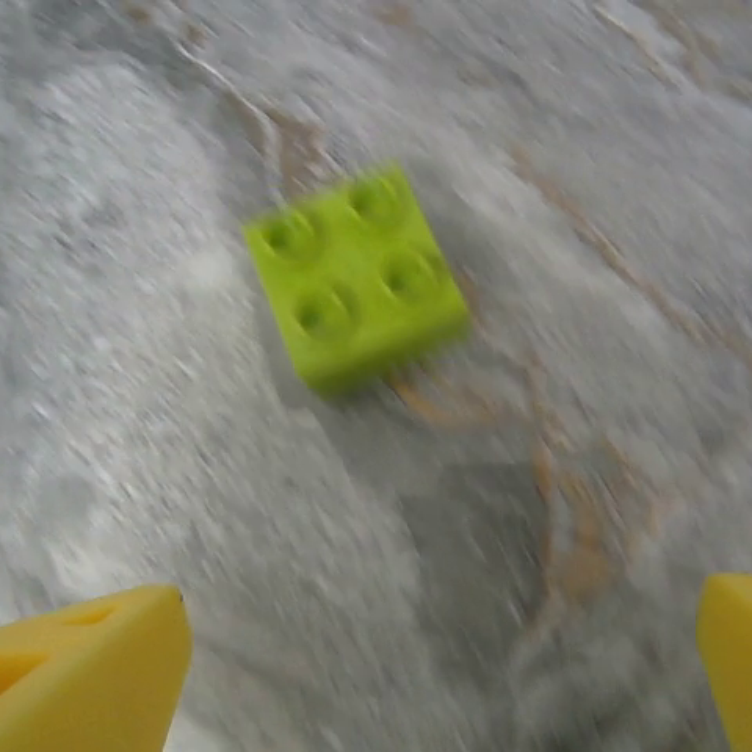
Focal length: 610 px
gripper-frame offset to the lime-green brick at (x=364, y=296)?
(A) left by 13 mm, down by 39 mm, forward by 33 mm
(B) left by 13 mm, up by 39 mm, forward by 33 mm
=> B
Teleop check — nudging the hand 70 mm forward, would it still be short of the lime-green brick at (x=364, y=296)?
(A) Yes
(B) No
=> B
